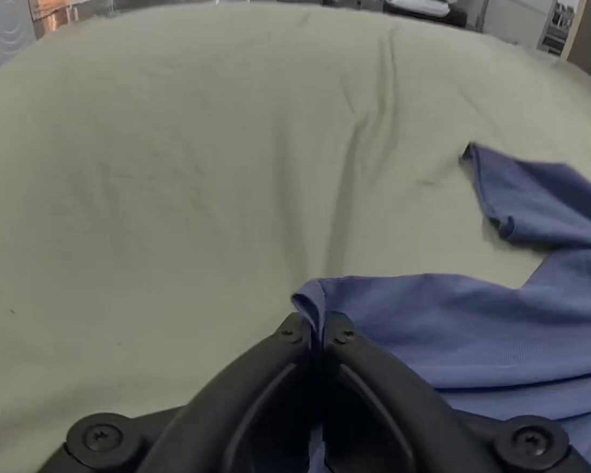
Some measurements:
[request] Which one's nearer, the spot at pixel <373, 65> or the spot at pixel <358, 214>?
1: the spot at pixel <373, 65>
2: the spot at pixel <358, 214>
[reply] 2: the spot at pixel <358, 214>
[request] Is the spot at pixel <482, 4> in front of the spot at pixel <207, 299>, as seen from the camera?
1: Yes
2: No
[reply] 2: No
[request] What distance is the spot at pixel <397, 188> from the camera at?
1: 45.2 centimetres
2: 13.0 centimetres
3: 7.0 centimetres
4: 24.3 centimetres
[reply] 4: 24.3 centimetres
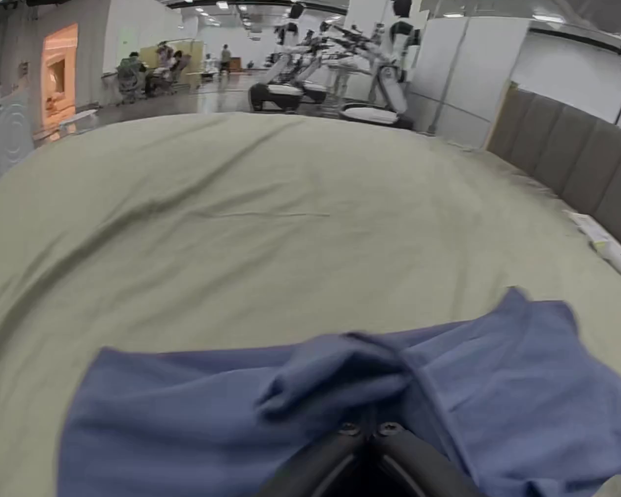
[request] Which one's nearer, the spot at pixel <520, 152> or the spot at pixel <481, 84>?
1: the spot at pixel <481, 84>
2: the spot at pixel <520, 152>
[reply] 2: the spot at pixel <520, 152>
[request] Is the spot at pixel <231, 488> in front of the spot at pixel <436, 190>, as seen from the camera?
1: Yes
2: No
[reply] 1: Yes
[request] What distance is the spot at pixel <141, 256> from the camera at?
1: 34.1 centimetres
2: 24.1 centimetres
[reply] 2: 24.1 centimetres
